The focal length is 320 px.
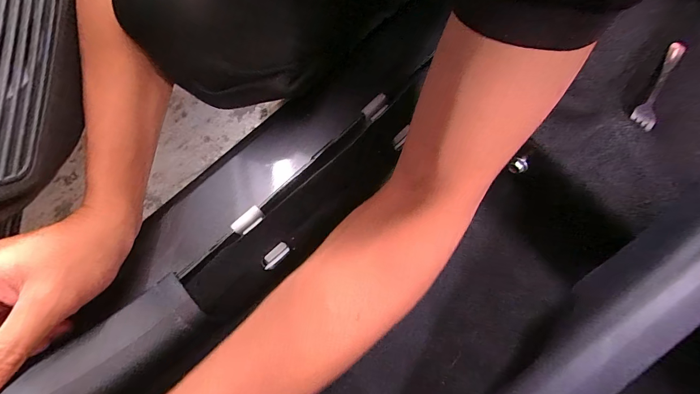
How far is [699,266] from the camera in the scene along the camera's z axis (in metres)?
0.237

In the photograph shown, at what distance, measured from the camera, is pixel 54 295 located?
0.204 metres

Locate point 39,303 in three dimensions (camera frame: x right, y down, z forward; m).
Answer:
(-0.195, 0.067, 0.200)

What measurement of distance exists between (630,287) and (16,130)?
45.1 centimetres

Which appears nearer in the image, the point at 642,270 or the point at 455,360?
the point at 642,270

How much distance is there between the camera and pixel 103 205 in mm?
247

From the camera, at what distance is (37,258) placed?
207 mm

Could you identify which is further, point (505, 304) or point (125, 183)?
point (505, 304)

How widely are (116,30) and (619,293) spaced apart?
0.450 metres

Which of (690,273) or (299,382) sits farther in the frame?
(690,273)

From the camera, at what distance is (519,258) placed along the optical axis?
325 mm

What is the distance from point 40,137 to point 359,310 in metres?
0.250

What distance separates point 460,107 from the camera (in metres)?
0.175

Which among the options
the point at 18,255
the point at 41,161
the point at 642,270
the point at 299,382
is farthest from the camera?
the point at 642,270

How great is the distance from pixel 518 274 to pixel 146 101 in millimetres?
382

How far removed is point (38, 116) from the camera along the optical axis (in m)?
0.223

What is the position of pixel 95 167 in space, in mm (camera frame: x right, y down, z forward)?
(-202, -23, 253)

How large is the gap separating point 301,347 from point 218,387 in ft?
0.157

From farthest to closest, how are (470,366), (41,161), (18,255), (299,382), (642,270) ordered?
(470,366) > (642,270) > (41,161) > (18,255) > (299,382)

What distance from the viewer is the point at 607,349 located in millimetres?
236

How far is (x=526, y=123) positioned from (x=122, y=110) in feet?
0.991

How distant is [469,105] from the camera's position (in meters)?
0.175

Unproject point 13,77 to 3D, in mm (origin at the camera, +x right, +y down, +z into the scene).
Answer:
(-221, -78, 209)
